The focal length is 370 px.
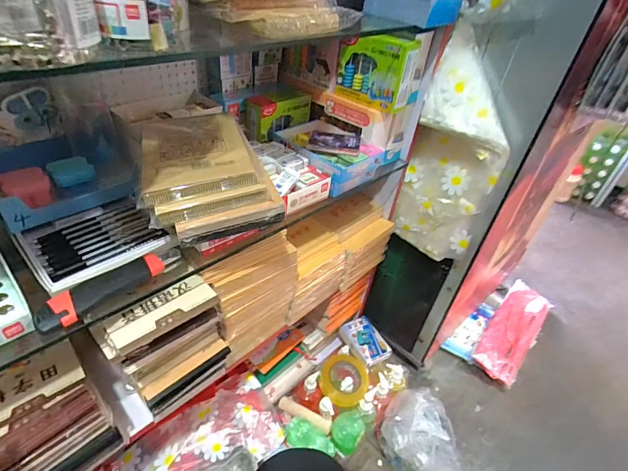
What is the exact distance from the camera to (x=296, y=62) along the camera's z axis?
731 millimetres

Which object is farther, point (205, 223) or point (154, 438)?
point (154, 438)

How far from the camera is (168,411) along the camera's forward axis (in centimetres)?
57.4

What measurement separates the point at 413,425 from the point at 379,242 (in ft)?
1.395

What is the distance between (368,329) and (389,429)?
24.8 cm

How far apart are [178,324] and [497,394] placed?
1.028m

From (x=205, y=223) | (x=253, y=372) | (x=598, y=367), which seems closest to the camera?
(x=205, y=223)

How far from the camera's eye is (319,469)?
47.6cm

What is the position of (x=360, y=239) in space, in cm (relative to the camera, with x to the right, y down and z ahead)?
(9.5, 0.7, 78.4)

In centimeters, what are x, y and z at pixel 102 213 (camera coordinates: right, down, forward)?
(-29.8, -3.1, 50.8)

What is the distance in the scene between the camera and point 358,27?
2.005 ft

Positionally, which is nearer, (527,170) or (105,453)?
(105,453)

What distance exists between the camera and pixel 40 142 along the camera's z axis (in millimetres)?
528

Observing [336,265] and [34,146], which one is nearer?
[34,146]

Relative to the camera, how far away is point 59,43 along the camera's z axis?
9.83 inches

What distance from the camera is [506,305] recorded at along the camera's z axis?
1398 millimetres

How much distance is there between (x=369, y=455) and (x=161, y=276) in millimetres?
740

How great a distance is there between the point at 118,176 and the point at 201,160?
175mm

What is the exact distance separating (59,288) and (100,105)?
310mm

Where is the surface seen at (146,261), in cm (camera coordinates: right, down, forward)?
(-20.4, 3.1, 44.2)

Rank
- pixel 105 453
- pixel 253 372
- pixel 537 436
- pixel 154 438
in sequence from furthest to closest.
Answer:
pixel 537 436, pixel 253 372, pixel 154 438, pixel 105 453

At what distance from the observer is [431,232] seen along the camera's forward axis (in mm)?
829

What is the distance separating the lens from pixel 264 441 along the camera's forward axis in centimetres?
78.7
